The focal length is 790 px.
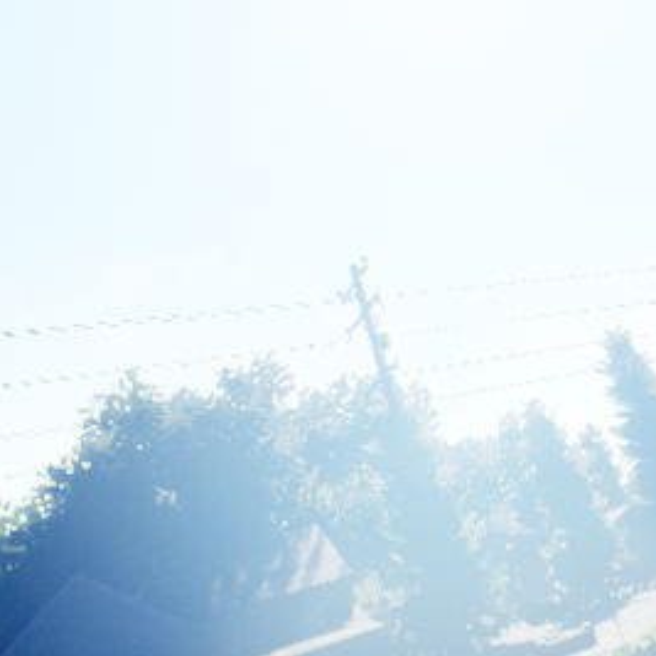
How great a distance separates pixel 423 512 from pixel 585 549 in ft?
145

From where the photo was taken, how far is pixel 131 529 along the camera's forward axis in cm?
6512

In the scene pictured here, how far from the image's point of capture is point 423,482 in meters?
44.6

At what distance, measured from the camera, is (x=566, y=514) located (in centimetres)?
5734

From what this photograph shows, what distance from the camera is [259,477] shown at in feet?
208

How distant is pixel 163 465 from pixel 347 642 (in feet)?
87.5

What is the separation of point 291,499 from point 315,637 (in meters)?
16.2

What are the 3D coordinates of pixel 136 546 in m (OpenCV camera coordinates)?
(-14.02, 16.83, 65.13)

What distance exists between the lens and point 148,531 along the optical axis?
199ft

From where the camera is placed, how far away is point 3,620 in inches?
1957

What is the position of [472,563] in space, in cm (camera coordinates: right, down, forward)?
(837, 1311, 4343)

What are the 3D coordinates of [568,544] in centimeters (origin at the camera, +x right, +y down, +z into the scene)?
(1808, 1598, 5635)

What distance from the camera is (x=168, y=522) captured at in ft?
192

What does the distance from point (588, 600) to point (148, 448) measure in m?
38.0

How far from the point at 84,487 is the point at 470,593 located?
39939 mm

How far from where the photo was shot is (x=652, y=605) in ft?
136

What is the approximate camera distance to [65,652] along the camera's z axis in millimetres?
46502
